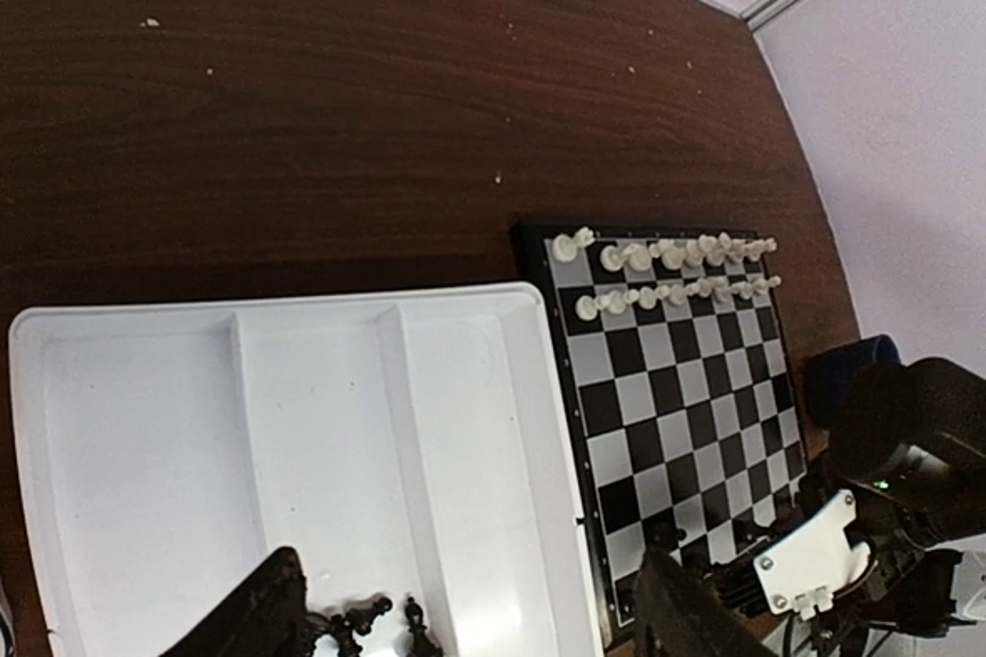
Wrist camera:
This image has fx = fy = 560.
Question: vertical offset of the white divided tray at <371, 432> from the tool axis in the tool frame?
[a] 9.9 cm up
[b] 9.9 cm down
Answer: [b] 9.9 cm down

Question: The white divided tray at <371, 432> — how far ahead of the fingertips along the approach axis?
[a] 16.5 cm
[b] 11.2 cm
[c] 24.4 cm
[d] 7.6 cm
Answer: [a] 16.5 cm

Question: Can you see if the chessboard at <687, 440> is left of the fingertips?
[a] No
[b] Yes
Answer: [a] No

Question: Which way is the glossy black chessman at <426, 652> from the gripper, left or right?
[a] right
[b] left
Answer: [b] left

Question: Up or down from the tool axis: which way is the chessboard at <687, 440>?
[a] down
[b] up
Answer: [a] down

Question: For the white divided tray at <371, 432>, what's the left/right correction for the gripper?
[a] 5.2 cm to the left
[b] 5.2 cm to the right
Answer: [a] 5.2 cm to the left

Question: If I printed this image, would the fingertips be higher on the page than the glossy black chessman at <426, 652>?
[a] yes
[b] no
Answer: [a] yes

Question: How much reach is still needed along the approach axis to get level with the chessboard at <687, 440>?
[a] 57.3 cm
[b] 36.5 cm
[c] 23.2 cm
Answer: [c] 23.2 cm

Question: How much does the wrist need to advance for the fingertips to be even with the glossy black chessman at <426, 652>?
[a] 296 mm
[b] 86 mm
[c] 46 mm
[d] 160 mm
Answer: [b] 86 mm

